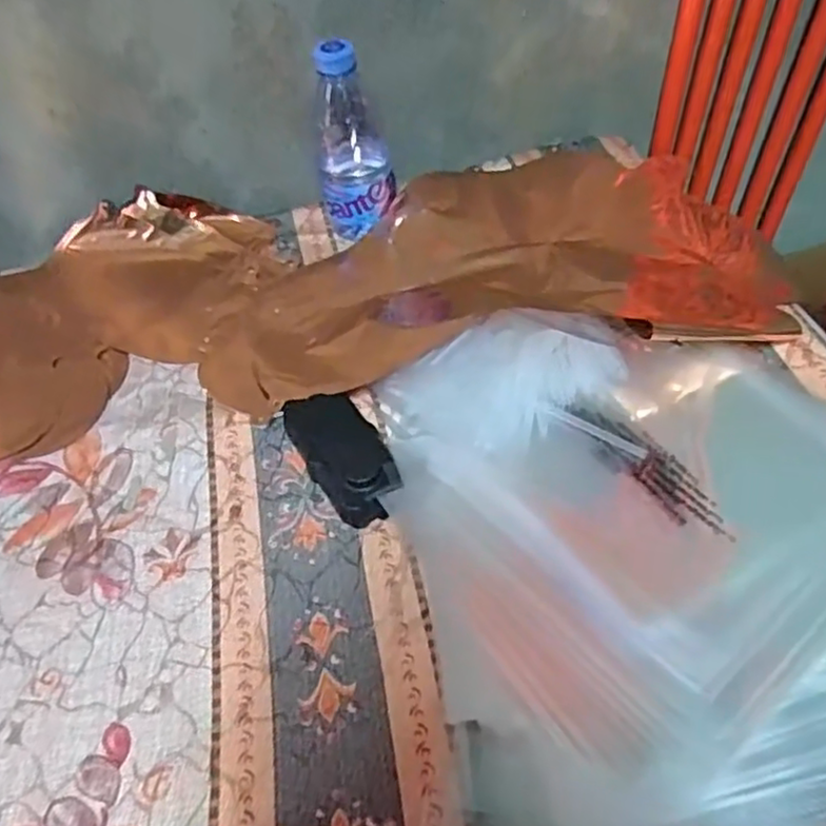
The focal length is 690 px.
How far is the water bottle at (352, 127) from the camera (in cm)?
59.5
